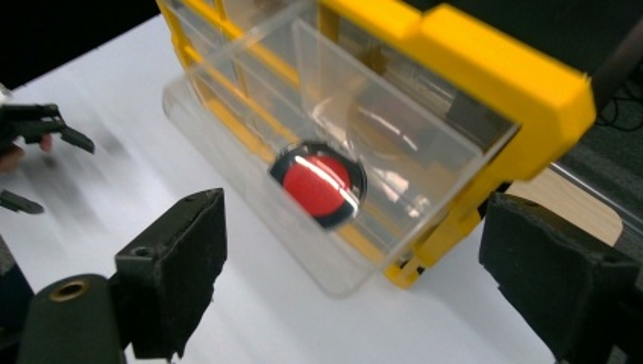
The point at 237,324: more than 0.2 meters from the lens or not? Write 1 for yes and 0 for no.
1
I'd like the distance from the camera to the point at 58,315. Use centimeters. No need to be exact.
Depth: 5 centimeters.
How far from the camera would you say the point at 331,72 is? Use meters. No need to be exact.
Close to 0.17 meters.
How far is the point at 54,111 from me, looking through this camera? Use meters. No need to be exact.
Roughly 0.41 meters.
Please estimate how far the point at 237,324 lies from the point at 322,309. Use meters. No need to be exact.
The distance is about 0.10 meters.
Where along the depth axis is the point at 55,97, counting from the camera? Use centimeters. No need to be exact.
About 53 centimeters.
